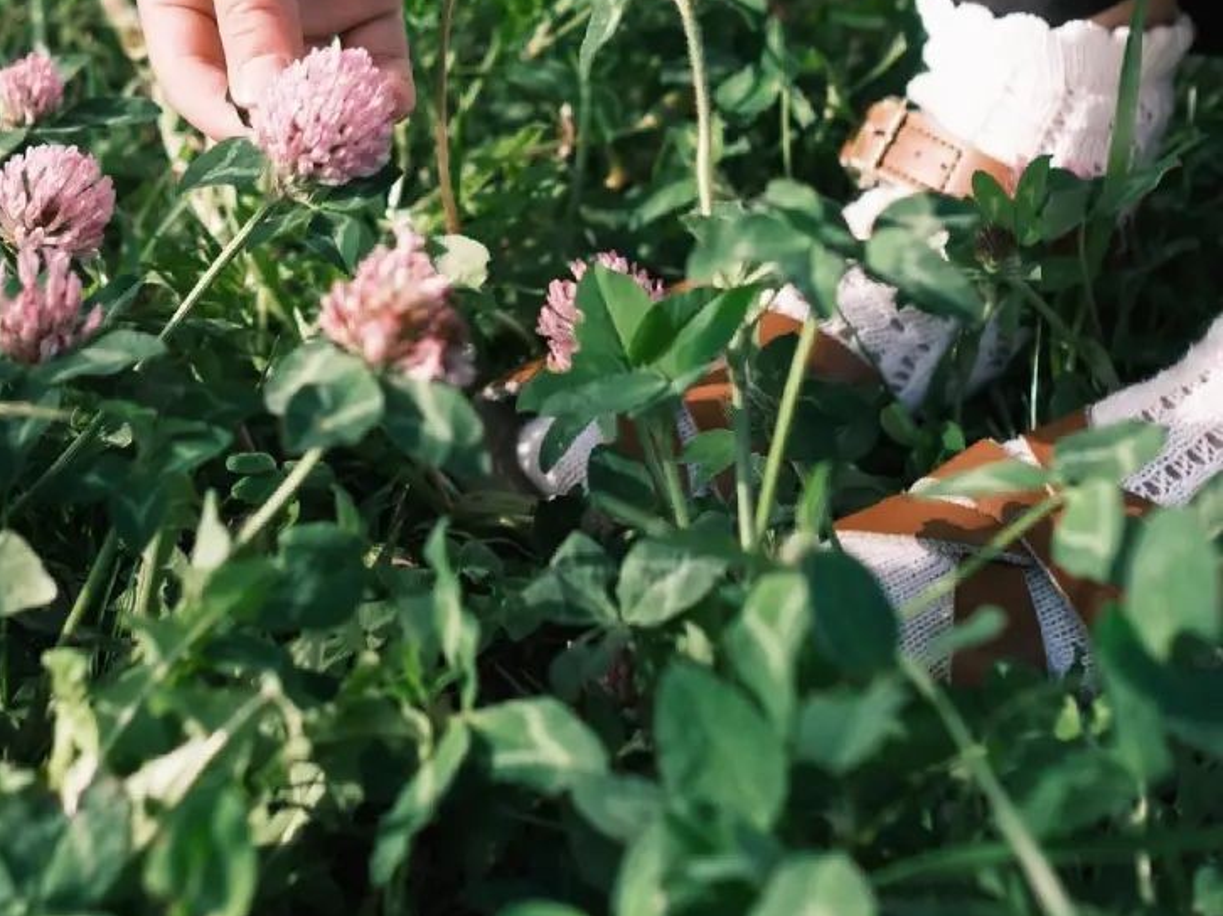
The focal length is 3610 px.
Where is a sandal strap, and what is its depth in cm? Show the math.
Position in the image: (982, 534)
Opposite edges: (950, 458), (1043, 662)
Size in the image = √((1043 − 950)² + (662 − 458)²) = 224 px
True size ≈ 4.8 cm
Distance from the camera = focal length × true size ÷ size in the image = 3610 × 4.8 ÷ 224 = 77.4 cm
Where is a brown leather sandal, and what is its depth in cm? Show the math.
Position in the image: (833, 362)
Opposite edges: (539, 490), (966, 142)
Size in the image = √((966 − 539)² + (490 − 142)²) = 551 px
True size ≈ 13.5 cm
Distance from the camera = focal length × true size ÷ size in the image = 3610 × 13.5 ÷ 551 = 88.4 cm
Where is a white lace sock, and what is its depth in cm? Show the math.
Position in the image: (998, 118)
Opposite edges: (539, 490), (1190, 22)
Size in the image = √((1190 − 539)² + (490 − 22)²) = 802 px
True size ≈ 19.6 cm
Distance from the camera = focal length × true size ÷ size in the image = 3610 × 19.6 ÷ 802 = 88.2 cm
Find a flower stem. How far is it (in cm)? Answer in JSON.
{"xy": [442, 83], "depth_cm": 82.9}
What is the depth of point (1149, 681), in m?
0.631
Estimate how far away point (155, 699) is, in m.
0.666
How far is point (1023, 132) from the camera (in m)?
0.881
